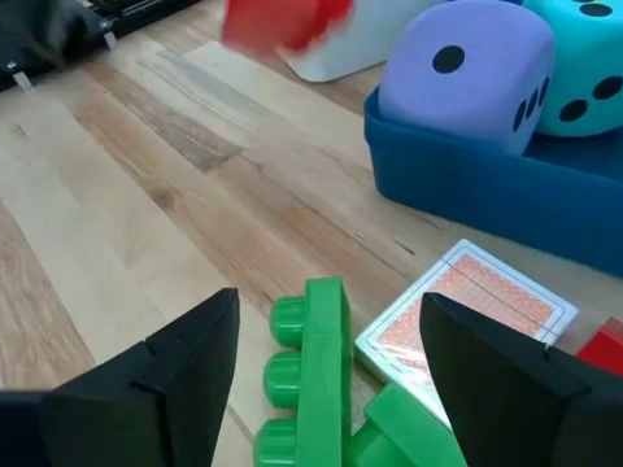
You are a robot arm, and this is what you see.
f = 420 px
The camera's distance to pixel (500,84) comes out to 22.3 cm.
The camera's distance to pixel (487,145) comes out to 22.6 cm.
The camera's distance to pixel (383,112) comes out to 25.4 cm.
The camera's distance to pixel (531,293) comes out to 22.0 cm.
The camera's distance to pixel (87,352) comes out to 23.8 cm.
The camera's distance to pixel (12,59) comes out to 43.3 cm.
